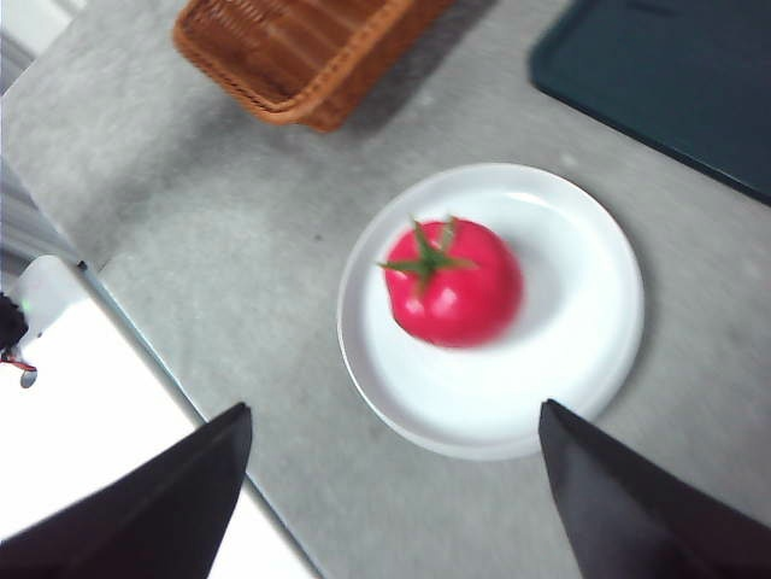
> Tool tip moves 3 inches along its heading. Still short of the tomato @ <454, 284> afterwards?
yes
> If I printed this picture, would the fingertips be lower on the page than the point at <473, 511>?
no
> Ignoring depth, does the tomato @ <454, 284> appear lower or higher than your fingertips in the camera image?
higher
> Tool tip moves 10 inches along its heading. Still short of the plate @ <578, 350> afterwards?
no
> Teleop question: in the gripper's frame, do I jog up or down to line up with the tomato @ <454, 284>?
down
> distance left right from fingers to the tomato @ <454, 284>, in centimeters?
right: 3.2
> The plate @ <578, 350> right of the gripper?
yes
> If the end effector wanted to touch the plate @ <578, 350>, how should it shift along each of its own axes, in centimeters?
right: 10.6; down: 7.6; forward: 17.7
